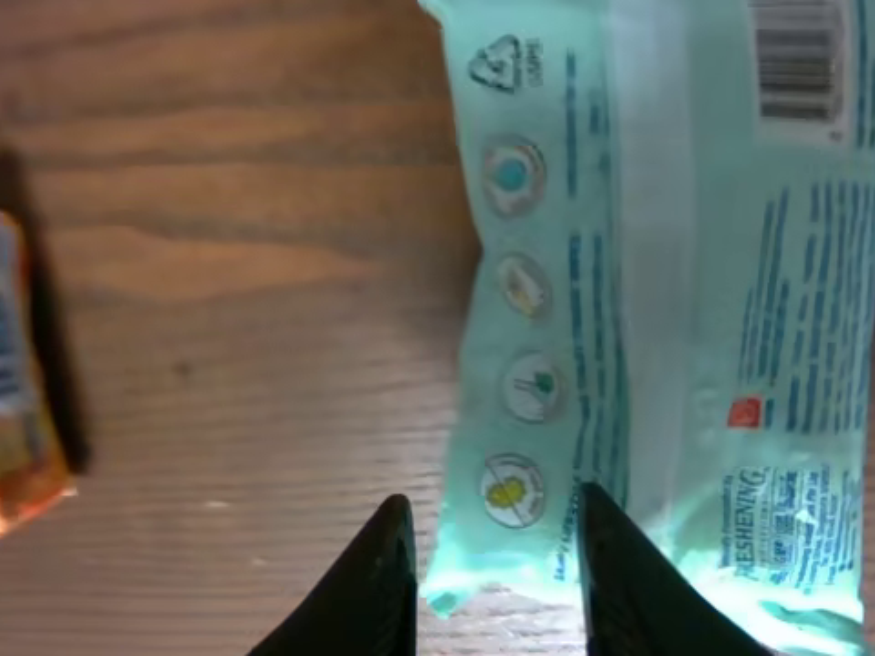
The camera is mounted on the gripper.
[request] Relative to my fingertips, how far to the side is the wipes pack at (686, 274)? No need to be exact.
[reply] 33 mm to the right
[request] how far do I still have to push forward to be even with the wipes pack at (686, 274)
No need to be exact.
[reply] 19 mm
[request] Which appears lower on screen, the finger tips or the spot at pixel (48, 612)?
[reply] the spot at pixel (48, 612)
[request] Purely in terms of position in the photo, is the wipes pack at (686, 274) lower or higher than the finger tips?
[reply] higher
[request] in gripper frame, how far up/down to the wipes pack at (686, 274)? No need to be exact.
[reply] 39 mm up
